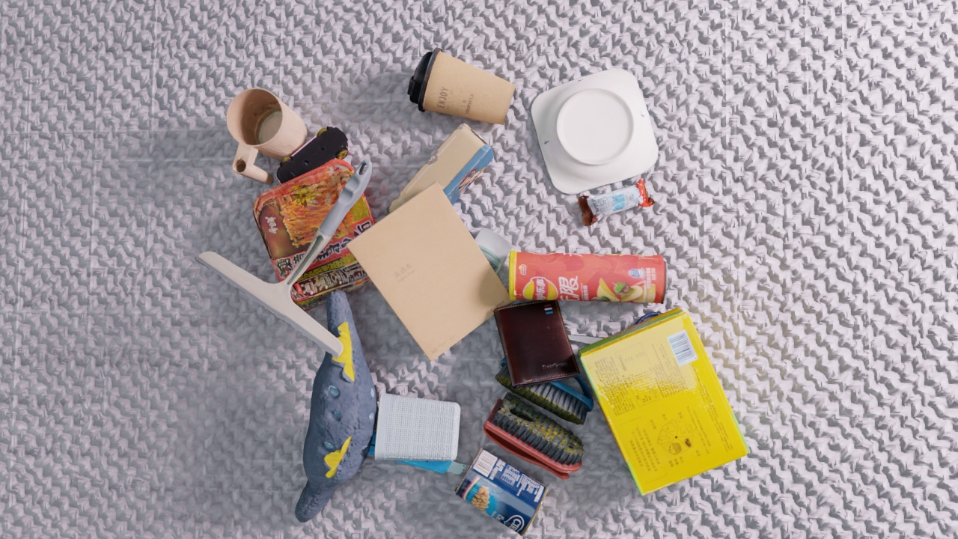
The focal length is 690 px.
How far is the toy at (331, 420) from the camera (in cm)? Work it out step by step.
Edge pixels: (342, 291), (306, 522)
True span across the view ≈ 32.3 cm
Span in pixels = √((342 − 306)² + (522 − 291)²) = 234 px
Depth = focal length × true span ÷ span in pixels = 690 × 32.3 ÷ 234 = 95.2 cm
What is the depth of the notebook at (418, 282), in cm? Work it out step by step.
Edge pixels: (389, 214), (472, 331)
True span across the view ≈ 20.0 cm
Span in pixels = √((472 − 389)² + (331 − 214)²) = 143 px
Depth = focal length × true span ÷ span in pixels = 690 × 20.0 ÷ 143 = 96.5 cm
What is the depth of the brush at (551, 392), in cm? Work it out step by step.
Edge pixels: (501, 362), (592, 408)
True span across the view ≈ 14.5 cm
Span in pixels = √((592 − 501)² + (408 − 362)²) = 102 px
Depth = focal length × true span ÷ span in pixels = 690 × 14.5 ÷ 102 = 98.1 cm
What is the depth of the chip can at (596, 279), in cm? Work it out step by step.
Edge pixels: (507, 274), (666, 280)
True span across the view ≈ 22.2 cm
Span in pixels = √((666 − 507)² + (280 − 274)²) = 159 px
Depth = focal length × true span ÷ span in pixels = 690 × 22.2 ÷ 159 = 96.3 cm
